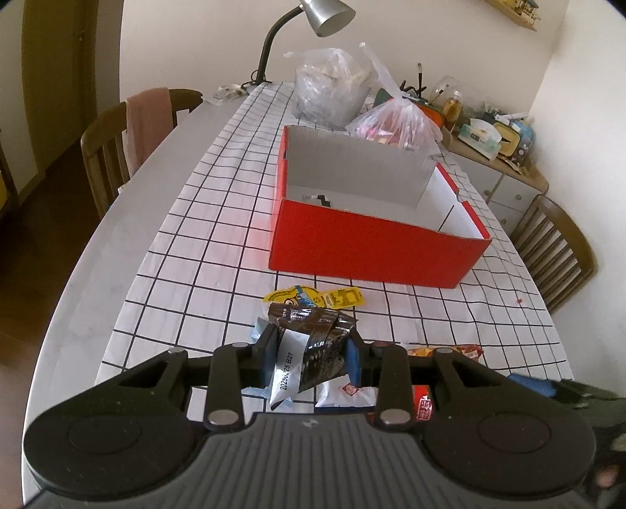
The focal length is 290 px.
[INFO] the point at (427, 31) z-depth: 31.3 in.
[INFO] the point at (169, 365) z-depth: 3.2 in.
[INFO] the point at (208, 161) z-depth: 19.2 in.
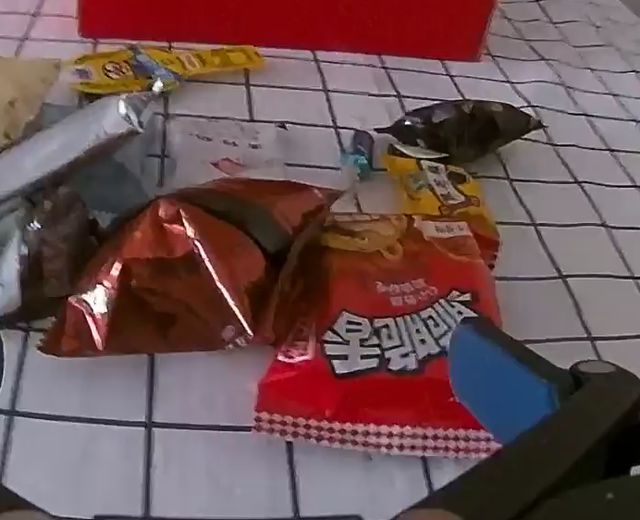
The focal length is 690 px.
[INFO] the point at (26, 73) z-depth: 11.8 in.
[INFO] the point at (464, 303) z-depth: 10.0 in.
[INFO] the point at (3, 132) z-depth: 10.8 in.
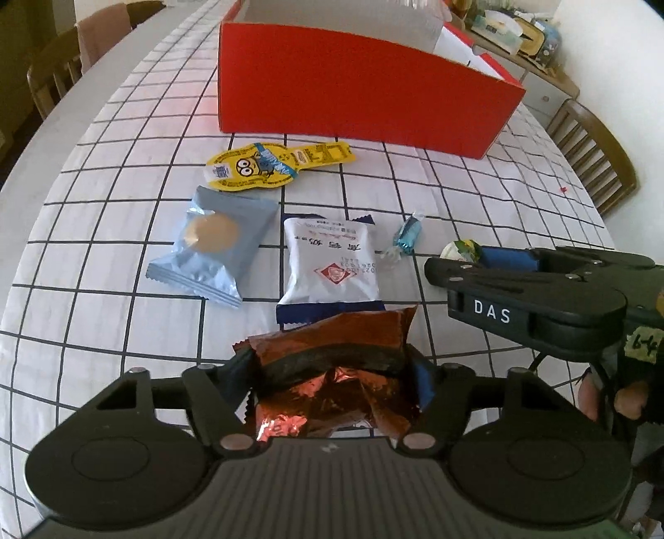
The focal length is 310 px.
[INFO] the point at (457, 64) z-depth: 7.4 in.
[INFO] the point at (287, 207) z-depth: 8.5 in.
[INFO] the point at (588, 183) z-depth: 30.3 in.
